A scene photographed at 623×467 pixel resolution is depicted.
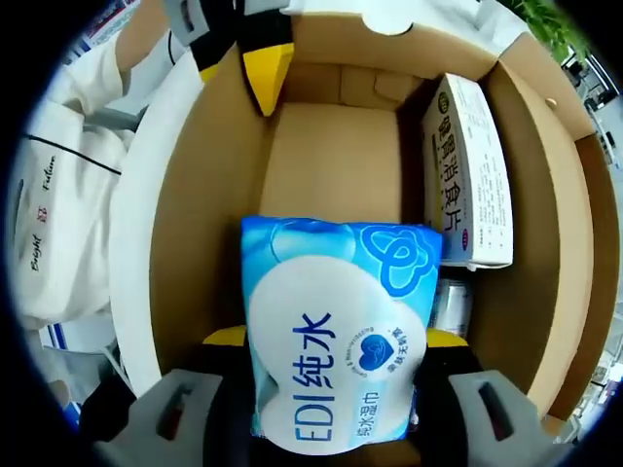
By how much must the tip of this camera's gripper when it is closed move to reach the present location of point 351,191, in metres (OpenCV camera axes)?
(0.005, -0.087, 0.010)

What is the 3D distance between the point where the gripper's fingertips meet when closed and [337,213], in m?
0.072

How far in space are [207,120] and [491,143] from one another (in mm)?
136

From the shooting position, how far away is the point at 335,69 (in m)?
0.103

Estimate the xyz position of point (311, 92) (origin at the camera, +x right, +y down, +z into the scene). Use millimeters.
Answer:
(-12, -112, 130)

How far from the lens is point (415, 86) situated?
0.105 metres

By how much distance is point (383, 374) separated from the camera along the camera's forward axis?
6.4cm

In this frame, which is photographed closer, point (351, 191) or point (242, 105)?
point (242, 105)

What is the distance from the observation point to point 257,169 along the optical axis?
4.91 inches

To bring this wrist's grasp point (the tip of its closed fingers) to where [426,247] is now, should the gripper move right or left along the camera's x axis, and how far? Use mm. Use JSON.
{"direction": "right", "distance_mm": 30}

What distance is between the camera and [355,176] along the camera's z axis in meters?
0.139

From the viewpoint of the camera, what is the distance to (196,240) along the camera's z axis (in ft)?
0.237

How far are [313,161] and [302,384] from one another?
135 millimetres

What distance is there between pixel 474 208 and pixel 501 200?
2.0cm

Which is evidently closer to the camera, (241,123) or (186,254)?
(186,254)

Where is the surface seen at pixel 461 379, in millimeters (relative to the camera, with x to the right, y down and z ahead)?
(47, 50, 47)

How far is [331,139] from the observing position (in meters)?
0.142

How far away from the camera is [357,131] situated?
14.2 cm

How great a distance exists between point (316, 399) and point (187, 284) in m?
0.068

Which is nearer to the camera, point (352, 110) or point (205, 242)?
point (205, 242)

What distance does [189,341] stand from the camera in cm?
6.4

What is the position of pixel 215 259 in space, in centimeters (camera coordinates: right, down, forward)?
(-5.4, 1.1, 8.9)

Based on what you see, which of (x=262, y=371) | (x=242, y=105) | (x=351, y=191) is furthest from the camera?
(x=351, y=191)

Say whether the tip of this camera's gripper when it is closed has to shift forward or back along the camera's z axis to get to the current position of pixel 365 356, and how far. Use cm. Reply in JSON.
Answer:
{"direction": "back", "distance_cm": 6.3}

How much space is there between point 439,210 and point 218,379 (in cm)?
13.4

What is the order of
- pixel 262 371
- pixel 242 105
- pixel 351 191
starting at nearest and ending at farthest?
pixel 262 371 → pixel 242 105 → pixel 351 191
